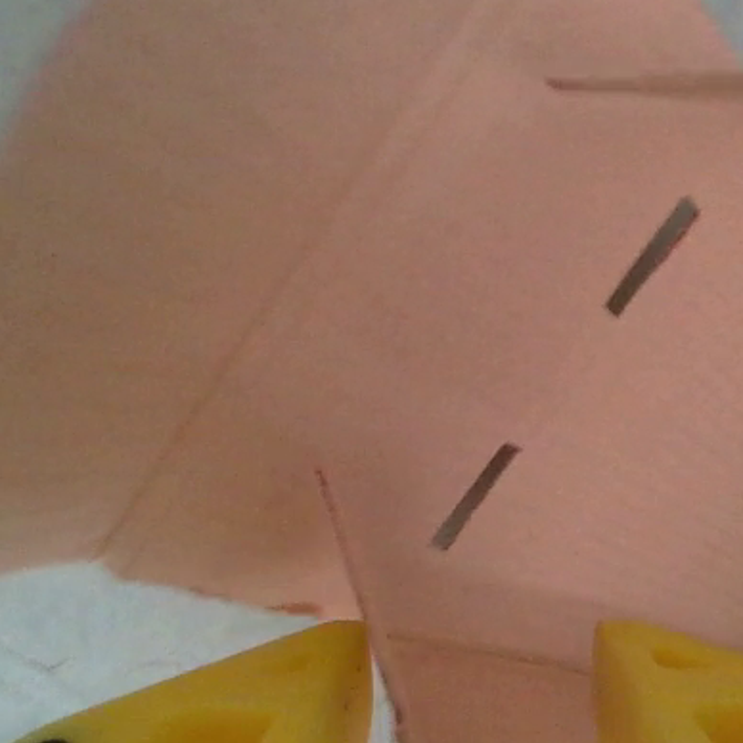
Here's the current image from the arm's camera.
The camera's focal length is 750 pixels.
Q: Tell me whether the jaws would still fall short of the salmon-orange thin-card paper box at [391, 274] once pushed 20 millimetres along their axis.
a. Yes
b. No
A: a.
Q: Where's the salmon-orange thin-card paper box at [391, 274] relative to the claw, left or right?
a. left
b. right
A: a.
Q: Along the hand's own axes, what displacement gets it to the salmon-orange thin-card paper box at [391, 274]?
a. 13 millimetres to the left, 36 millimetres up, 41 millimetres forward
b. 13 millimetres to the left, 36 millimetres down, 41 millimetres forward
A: a.
